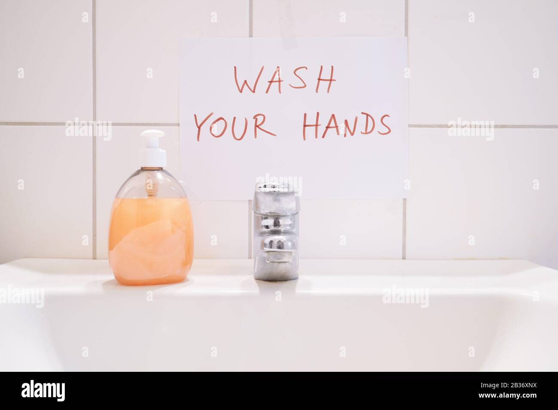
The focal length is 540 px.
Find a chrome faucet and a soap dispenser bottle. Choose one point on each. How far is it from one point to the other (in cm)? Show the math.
Chrome faucet: at (275, 231), depth ≈ 62.1 cm
Soap dispenser bottle: at (150, 223), depth ≈ 60.0 cm
Offset across the image ≈ 14.0 cm
Depth offset = 62.1 - 60.0 = 2.1 cm
Distance = √(offset across the image² + depth offset²) = √(14.0² + 2.1²) = 14.2 cm
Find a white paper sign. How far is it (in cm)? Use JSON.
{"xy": [286, 113], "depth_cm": 74.0}
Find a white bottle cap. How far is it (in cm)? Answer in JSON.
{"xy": [152, 150], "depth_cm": 62.2}
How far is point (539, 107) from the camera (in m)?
0.744
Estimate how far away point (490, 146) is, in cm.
74.6
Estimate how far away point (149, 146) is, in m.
0.623
